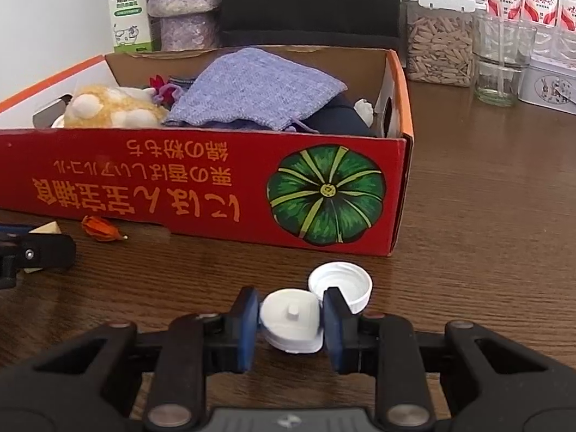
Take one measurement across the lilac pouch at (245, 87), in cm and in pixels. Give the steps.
Physical size ≈ 11.4 cm
Endpoints: (192, 85), (339, 92)
Size in the image = sqrt((339 - 192)^2 + (92 - 85)^2) = 147 px
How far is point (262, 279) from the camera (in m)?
0.211
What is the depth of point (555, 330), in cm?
16.6
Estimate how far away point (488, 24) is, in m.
0.457
